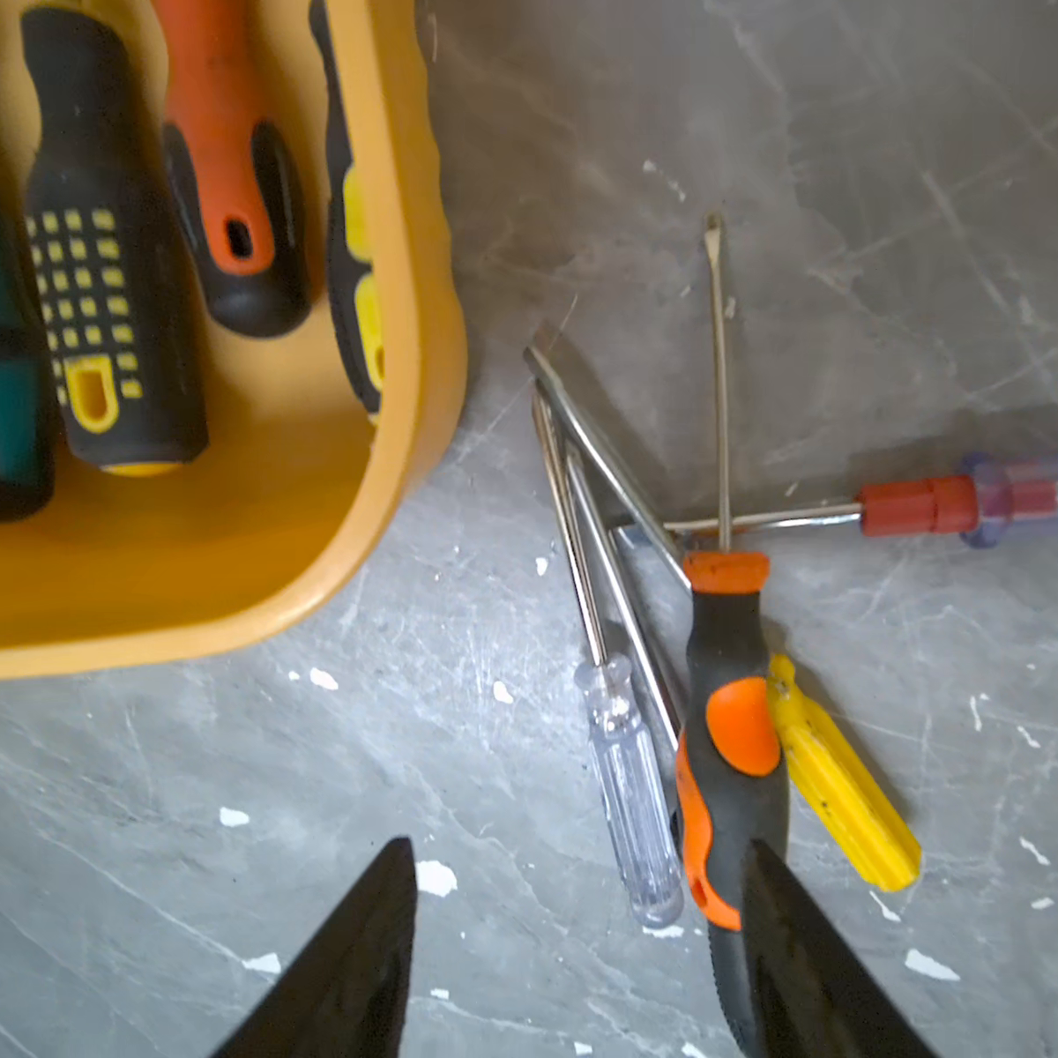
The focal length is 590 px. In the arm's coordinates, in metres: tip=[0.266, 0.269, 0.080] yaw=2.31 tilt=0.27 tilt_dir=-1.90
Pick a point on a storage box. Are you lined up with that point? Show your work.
Storage box: pixel (162, 641)
Spot straight below the gripper: (591, 667)
Gap right in the image ≈ -0.071 m
Gap up in the image ≈ 0.029 m
Image right, in the arm's axes = (cos(yaw), sin(yaw)) = (cos(2.31), sin(2.31)) = (-0.674, 0.739)
Image up, in the arm's axes = (-sin(yaw), cos(yaw)) = (-0.739, -0.674)
Move = gap right · image right + gap up · image up = -0.071 · (-0.674, 0.739) + 0.029 · (-0.739, -0.674) = (0.026, -0.072) m
Target = tip + move = (0.266, 0.269) + (0.026, -0.072) = (0.292, 0.197) m
Length of the move = √(0.026² + (-0.072)²) = 0.077 m
Lined up (within 0.02 m)? 0.077 ≥ 0.02, so no
